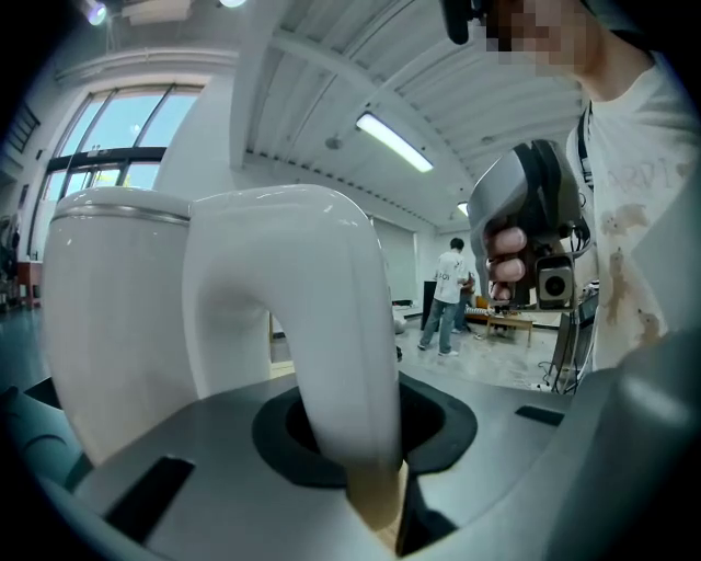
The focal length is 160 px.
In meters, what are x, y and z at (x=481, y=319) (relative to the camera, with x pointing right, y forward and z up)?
(3.067, 3.392, -0.931)

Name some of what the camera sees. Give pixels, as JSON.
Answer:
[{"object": "handle", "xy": [319, 329]}]

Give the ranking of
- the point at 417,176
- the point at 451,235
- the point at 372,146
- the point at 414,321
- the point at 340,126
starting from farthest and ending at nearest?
the point at 451,235, the point at 414,321, the point at 417,176, the point at 372,146, the point at 340,126

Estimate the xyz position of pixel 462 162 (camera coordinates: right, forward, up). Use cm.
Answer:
(176.3, 207.8, 193.3)

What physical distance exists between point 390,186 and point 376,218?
91.5 centimetres

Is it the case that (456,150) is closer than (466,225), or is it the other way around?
(456,150)

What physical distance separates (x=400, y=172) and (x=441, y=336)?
288.4 centimetres

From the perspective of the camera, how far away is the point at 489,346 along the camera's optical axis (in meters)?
2.239

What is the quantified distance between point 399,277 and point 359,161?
3116 mm

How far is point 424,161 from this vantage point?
183.5 centimetres

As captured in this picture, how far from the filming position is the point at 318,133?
182.9cm

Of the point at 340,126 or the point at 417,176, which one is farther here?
the point at 417,176

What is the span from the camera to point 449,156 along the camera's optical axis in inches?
75.54

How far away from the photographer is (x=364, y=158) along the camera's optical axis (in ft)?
7.774

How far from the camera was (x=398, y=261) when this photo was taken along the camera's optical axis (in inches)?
178.49

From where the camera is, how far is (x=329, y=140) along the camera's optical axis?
160.6 cm

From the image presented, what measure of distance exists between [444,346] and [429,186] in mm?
3029

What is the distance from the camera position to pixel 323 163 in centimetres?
255.1
